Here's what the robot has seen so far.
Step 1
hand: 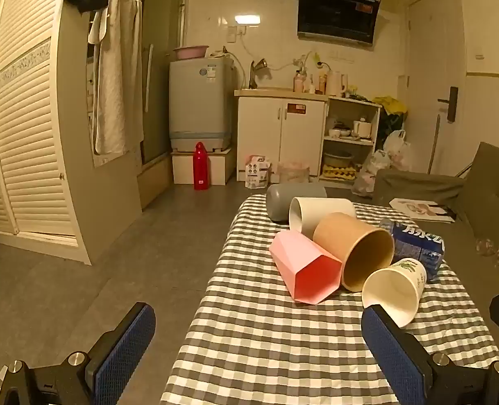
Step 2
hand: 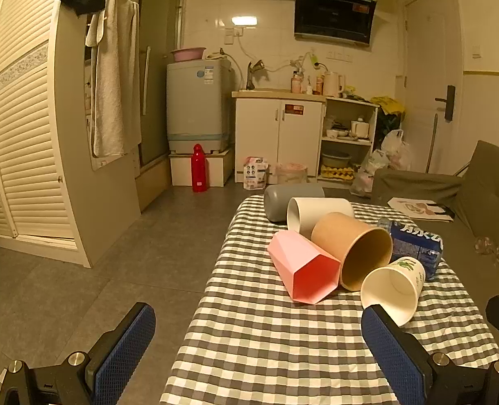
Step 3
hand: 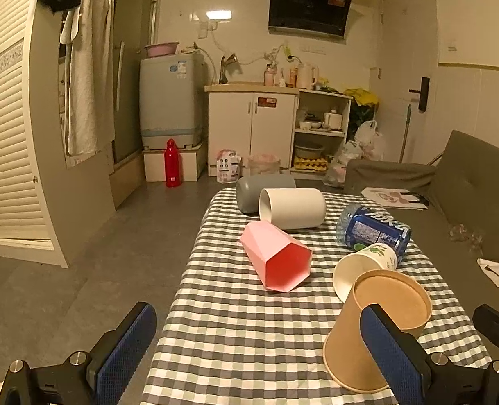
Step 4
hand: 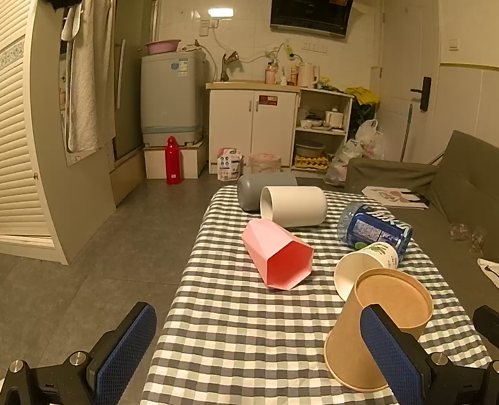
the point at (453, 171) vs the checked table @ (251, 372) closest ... the checked table @ (251, 372)
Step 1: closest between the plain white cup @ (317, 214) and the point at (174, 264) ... the plain white cup @ (317, 214)
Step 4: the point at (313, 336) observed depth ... 22.2 centimeters
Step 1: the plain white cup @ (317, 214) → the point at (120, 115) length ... 118.1 centimeters
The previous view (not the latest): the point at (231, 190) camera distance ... 57.6 centimeters
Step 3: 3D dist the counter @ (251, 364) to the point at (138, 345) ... 15.2 centimeters
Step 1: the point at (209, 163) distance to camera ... 203.4 centimeters
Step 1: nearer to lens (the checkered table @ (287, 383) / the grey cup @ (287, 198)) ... the checkered table
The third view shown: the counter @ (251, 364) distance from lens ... 19.4 centimeters
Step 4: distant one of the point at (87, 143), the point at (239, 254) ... the point at (87, 143)
